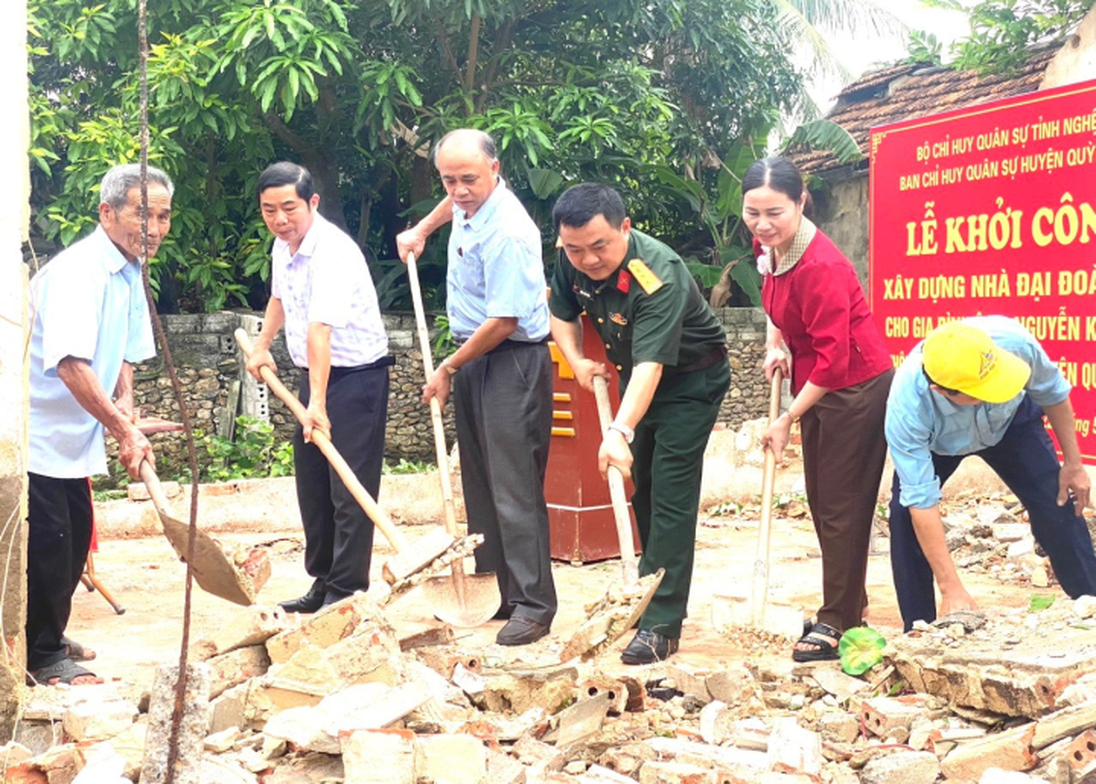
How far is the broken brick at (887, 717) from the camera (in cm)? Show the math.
Edge pixels: (861, 721), (922, 709)
Actual size ≈ 18.7 cm
Apparent size = √((922 − 861)² + (721 − 709)²) = 62 px
Focal length ≈ 1160 px
Depth = focal length × actual size / apparent size = 1160 × 18.7 / 62 = 349.9 cm
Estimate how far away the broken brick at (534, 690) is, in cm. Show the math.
Edge pixels: (480, 696), (575, 688)
Actual size ≈ 30.4 cm
Apparent size = √((575 − 480)² + (696 − 688)²) = 95 px
Depth = focal length × actual size / apparent size = 1160 × 30.4 / 95 = 371.2 cm
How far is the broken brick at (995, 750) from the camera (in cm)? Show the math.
Edge pixels: (940, 768), (1031, 746)
Actual size ≈ 25.2 cm
Apparent size = √((1031 − 940)² + (768 − 746)²) = 94 px
Depth = focal length × actual size / apparent size = 1160 × 25.2 / 94 = 311.0 cm
